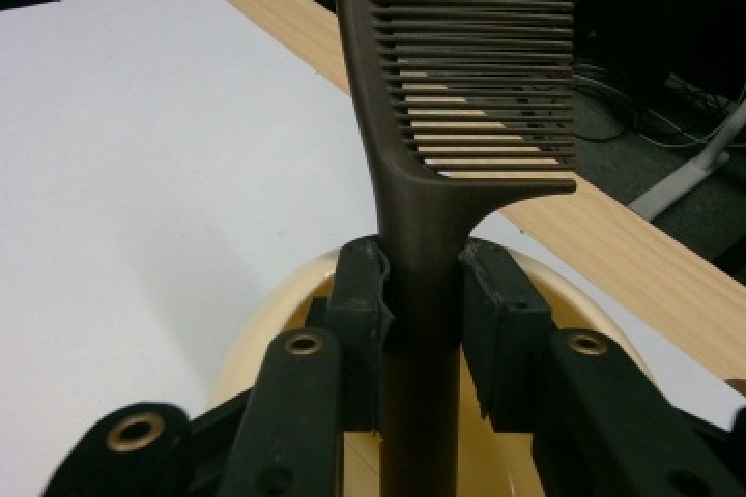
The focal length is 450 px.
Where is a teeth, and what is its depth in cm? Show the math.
Position in the image: (475, 56)
Edge pixels: (388, 85), (570, 85)
Apparent span = 570 - 388 = 182 px
True span: about 3.9 cm
Distance = focal length * true span / apparent span = 450 * 3.9 / 182 = 9.6 cm
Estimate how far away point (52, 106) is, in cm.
29.0
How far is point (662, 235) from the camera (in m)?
0.294
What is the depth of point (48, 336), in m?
0.194
